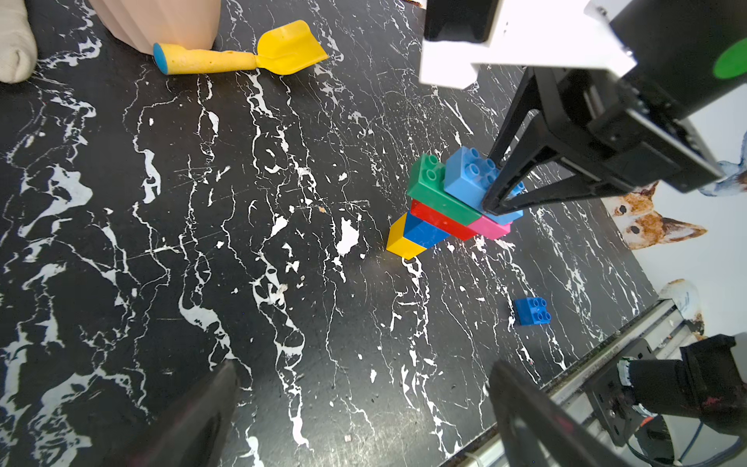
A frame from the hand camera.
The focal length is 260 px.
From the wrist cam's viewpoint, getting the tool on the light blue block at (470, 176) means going up.
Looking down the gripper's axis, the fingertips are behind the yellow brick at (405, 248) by 19.0 centimeters.
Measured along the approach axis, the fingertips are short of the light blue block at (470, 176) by 12.7 centimeters.
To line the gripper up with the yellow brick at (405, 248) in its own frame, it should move 4.5 centimeters to the right and 6.4 centimeters down.
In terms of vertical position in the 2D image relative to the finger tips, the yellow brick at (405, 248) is further up.
